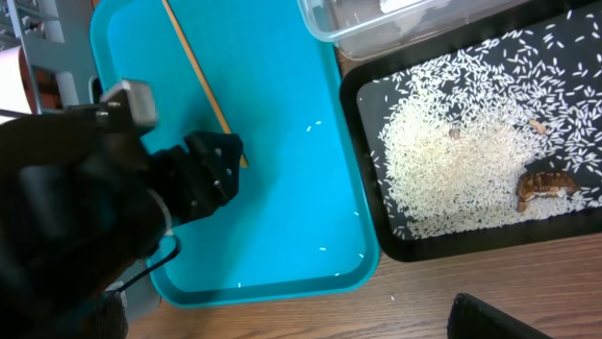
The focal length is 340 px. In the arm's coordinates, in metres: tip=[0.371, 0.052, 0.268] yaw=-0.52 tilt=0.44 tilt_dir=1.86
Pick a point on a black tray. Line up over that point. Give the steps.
Black tray: pixel (593, 220)
Going straight down, the gripper lands at: (371, 190)
Error right in the picture ≈ 0.181 m
Error up in the picture ≈ -0.014 m
Picture right, in the arm's axes = (cos(yaw), sin(yaw)) = (cos(-0.52), sin(-0.52)) = (0.868, -0.497)
Picture up, in the arm's axes = (-sin(yaw), cos(yaw)) = (0.497, 0.868)
Move = error right * picture right + error up * picture up = 0.181 * (0.868, -0.497) + (-0.014) * (0.497, 0.868) = (0.150, -0.102) m
Goal = tip + move = (0.371, 0.052) + (0.150, -0.102) = (0.521, -0.050) m
Length of the move = sqrt(0.150^2 + (-0.102)^2) = 0.181 m
Lined up before the move (within 0.02 m)? 0.181 >= 0.02, so no
